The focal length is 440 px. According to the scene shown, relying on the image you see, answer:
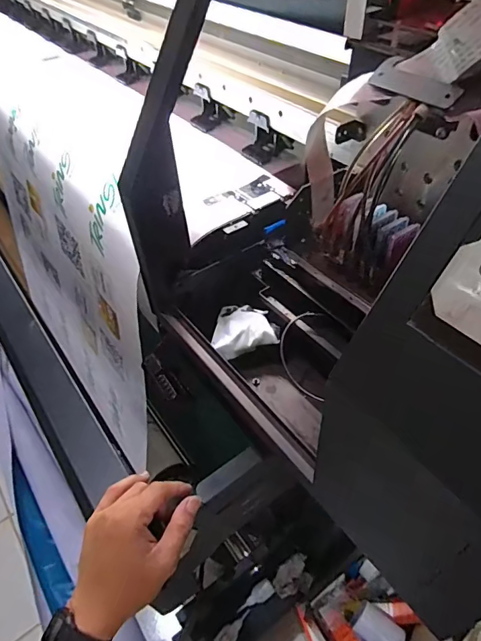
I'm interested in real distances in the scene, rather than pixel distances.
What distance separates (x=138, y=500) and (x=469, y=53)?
42.1cm

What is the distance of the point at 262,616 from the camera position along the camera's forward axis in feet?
2.973

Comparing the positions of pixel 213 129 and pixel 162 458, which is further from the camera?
pixel 162 458

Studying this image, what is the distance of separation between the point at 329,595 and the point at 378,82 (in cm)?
95.2

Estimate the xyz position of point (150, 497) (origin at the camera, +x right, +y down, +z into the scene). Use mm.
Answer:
(-83, 164, 401)

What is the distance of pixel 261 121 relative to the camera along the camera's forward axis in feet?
1.921

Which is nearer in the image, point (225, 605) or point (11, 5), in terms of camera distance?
point (225, 605)

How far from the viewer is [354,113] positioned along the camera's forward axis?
42.0cm

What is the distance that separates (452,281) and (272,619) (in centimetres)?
96.3

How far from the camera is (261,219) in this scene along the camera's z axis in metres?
0.524

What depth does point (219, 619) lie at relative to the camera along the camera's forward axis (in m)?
0.879

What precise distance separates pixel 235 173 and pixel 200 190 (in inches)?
2.79

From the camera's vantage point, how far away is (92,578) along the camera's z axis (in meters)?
0.373

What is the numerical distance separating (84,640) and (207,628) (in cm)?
61.5

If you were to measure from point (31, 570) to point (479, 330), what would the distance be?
4.263 feet

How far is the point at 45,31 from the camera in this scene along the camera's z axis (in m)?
1.165

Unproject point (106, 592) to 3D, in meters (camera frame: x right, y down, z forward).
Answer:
(-0.115, 0.232, 0.369)

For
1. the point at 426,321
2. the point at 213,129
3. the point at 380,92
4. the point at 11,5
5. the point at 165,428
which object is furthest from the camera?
the point at 11,5

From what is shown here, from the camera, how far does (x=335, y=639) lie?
2.710ft

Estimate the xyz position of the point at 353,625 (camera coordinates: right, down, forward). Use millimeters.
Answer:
(224, 605, 852)

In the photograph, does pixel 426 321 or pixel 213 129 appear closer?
pixel 426 321

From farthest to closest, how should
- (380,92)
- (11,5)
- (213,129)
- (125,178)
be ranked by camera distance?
(11,5) → (213,129) → (125,178) → (380,92)

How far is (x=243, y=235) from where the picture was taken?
1.771ft
